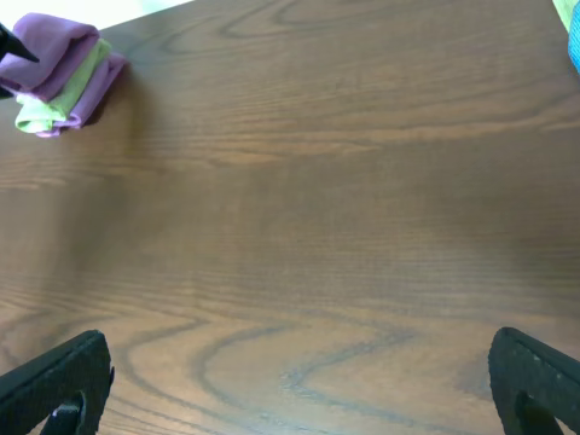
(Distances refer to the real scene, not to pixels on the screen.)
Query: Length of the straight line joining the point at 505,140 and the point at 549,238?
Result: 9.7 cm
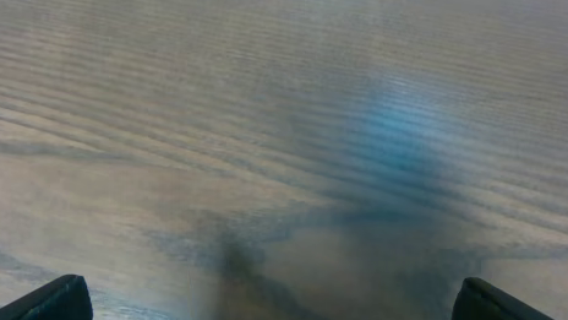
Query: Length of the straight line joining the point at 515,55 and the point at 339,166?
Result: 13.3 cm
